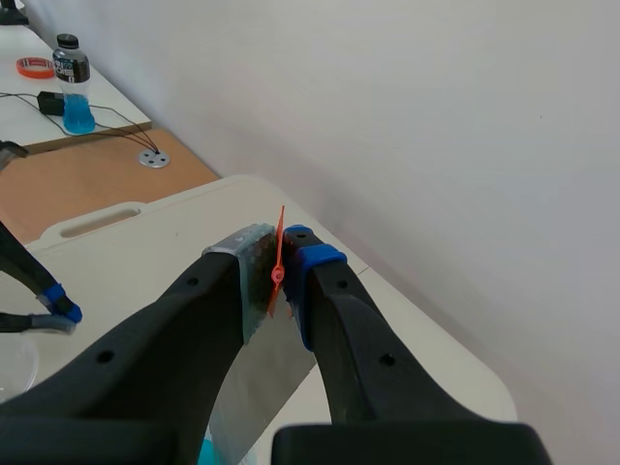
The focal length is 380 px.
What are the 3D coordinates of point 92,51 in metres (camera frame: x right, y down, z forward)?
(-0.684, -0.546, 1.144)

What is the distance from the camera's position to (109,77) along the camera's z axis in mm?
1139

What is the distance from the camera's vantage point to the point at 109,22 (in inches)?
40.24

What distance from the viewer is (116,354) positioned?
63 mm

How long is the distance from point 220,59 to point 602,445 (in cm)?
100.1

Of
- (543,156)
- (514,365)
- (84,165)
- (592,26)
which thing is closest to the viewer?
(592,26)

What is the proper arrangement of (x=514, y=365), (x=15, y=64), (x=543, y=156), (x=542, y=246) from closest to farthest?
(x=543, y=156)
(x=542, y=246)
(x=514, y=365)
(x=15, y=64)

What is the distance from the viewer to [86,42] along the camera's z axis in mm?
1144

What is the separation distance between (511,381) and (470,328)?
116 mm

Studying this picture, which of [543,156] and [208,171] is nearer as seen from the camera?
[543,156]

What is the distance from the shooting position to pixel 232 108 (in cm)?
84.6

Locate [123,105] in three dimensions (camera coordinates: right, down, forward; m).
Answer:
(-0.538, -0.349, 1.048)

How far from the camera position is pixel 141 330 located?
69mm

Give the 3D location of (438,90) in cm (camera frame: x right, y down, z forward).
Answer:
(18.0, -20.5, 55.5)

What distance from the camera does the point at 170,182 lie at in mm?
904

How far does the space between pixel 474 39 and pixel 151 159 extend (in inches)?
30.22

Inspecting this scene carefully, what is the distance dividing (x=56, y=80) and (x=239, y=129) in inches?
23.50

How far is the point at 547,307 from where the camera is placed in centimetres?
57.8

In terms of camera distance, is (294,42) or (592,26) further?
(294,42)

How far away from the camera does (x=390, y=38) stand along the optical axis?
56.7cm

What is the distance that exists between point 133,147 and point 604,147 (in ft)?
3.151

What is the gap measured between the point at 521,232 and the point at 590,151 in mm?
141

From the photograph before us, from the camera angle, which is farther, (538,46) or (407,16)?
(407,16)
